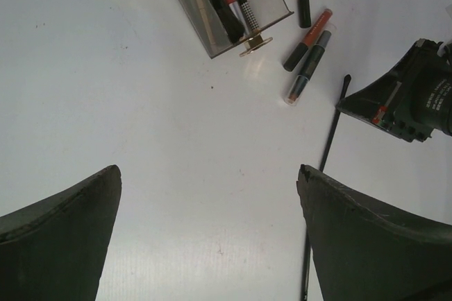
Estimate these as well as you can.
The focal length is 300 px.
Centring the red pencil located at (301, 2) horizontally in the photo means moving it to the left.
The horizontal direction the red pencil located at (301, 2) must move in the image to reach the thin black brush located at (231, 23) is left.
